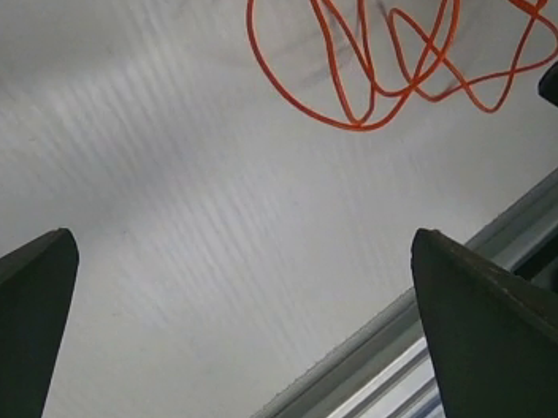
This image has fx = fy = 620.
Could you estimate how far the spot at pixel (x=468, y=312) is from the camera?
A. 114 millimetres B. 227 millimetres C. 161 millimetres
A
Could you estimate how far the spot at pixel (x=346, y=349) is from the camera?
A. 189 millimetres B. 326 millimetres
B
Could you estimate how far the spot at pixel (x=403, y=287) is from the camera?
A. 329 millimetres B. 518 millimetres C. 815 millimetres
A
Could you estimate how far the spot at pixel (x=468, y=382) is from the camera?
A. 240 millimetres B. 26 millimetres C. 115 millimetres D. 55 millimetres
C
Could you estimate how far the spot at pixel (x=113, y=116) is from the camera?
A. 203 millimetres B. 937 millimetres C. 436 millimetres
A
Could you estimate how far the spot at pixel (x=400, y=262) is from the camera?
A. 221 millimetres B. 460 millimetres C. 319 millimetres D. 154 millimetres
C
